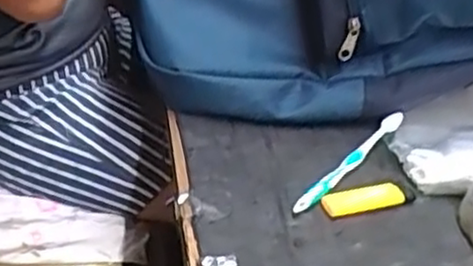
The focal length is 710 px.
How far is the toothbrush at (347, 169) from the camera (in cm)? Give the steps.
Edge pixels: (293, 214), (403, 113)
True span across the view ≈ 13.6 cm
Span in the image = √((403 − 293)² + (214 − 113)²) = 149 px
Distance = focal length × true span / span in the image = 710 × 13.6 / 149 = 64.8 cm
